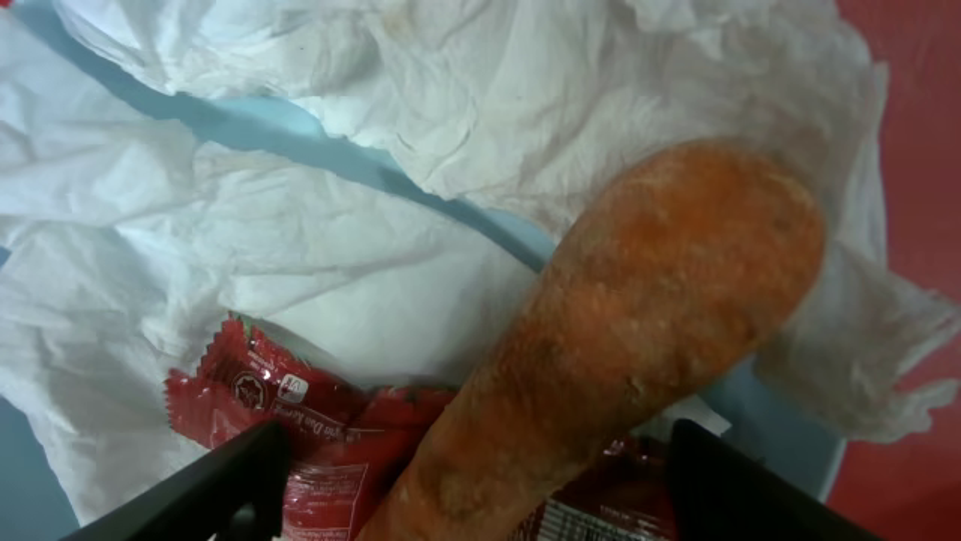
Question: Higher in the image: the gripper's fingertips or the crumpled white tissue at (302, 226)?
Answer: The crumpled white tissue at (302, 226).

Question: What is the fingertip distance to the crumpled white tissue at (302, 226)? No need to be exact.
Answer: 58 mm.

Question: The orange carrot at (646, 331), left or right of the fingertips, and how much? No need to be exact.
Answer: 26 mm right.

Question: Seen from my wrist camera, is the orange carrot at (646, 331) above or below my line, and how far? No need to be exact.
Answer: 31 mm up.

